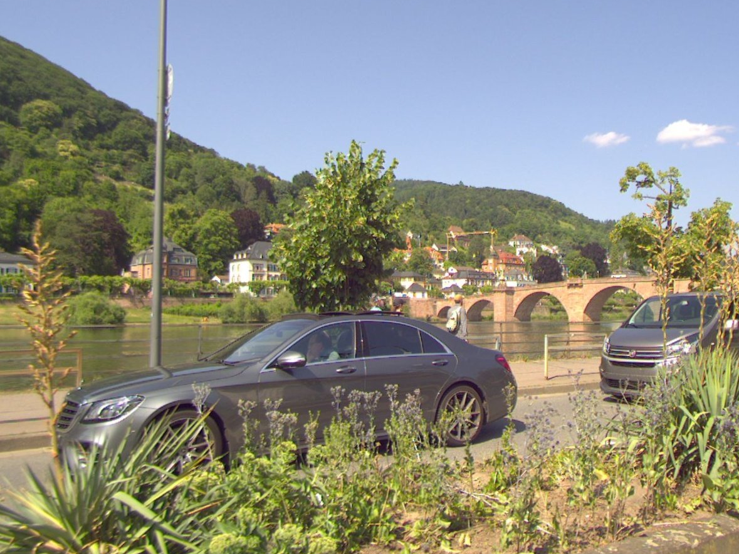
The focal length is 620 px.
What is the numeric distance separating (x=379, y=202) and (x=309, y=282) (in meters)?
2.13

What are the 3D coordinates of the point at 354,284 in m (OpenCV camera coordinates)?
(-0.32, 0.15, 13.16)

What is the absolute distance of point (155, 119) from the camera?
919cm

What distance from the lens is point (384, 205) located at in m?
13.3

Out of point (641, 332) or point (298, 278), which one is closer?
point (641, 332)

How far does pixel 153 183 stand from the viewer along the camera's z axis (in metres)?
9.16

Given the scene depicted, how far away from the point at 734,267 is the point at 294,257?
9421 millimetres

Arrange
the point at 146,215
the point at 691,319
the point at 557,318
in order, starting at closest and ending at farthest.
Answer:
1. the point at 691,319
2. the point at 146,215
3. the point at 557,318

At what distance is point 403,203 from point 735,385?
9.17m

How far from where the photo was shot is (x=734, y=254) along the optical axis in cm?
445

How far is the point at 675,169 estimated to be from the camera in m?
18.6

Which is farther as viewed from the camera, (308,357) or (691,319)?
(308,357)

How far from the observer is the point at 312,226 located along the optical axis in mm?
13155

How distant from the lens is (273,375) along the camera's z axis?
5938 mm

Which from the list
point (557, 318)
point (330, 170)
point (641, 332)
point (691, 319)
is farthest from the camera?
point (557, 318)

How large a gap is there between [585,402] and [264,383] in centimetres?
640

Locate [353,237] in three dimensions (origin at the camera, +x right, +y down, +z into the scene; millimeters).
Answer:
(-292, -749, 12110)

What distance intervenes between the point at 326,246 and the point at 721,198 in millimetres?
14031

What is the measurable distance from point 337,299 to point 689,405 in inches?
369

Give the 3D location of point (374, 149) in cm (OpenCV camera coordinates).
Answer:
(12, -263, 1324)

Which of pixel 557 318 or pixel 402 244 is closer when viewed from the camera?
pixel 402 244

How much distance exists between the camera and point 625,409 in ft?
30.6

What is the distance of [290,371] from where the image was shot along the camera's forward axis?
6.05 m
